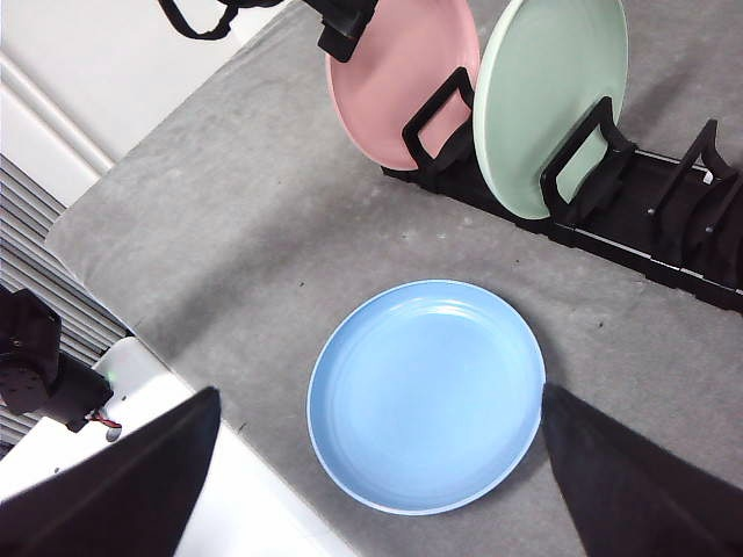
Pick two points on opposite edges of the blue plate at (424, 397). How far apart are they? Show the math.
Physical size ~ 19.4 cm
Edges: (426, 281), (426, 513)
Apparent size = 513 - 281 = 232 px
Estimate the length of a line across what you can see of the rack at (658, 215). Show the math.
Physical size ~ 12.5 cm
Edges: (561, 243), (612, 114)
Apparent size = sqrt((612 - 561)**2 + (243 - 114)**2) = 139 px
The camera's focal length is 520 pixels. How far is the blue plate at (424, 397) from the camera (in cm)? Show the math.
Distance = focal length * physical size / apparent size = 520 * 19.4 / 232 = 43.5 cm
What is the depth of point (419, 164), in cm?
56.1
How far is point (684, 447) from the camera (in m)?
0.359
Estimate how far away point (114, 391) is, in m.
0.573
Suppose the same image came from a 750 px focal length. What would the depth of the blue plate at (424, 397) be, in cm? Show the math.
Distance = focal length * physical size / apparent size = 750 * 19.4 / 232 = 62.7 cm
